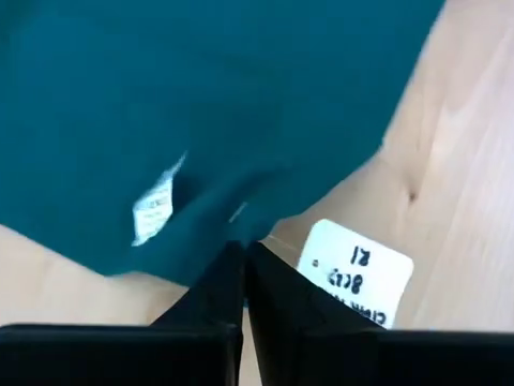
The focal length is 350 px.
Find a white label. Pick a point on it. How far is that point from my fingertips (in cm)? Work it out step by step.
Where the fingertips would meet: pixel (242, 257), depth ≈ 11.0 cm
White label: pixel (348, 264), depth ≈ 14.7 cm
Ahead = object depth − fingertip depth = 14.7 − 11.0 = 3.7 cm
Right of the fingertips ≈ 4.9 cm
Down from the fingertips ≈ 1.0 cm
Total distance = √(ahead² + right² + down²) = √(3.7² + 4.9² + 1.0²) = 6.2 cm
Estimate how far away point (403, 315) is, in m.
0.142
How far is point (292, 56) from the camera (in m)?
0.163
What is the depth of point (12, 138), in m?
0.156
